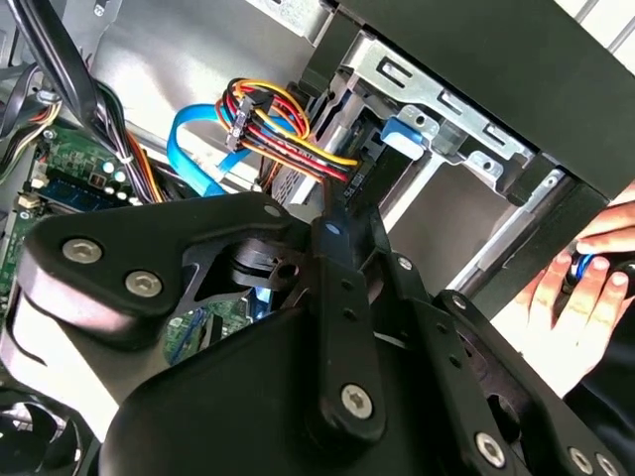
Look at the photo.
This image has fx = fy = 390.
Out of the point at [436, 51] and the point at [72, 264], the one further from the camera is the point at [436, 51].
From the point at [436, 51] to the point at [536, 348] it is 38.6 cm.
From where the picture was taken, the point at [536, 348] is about 40.7 cm away.
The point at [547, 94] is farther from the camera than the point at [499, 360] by 2.9 cm.
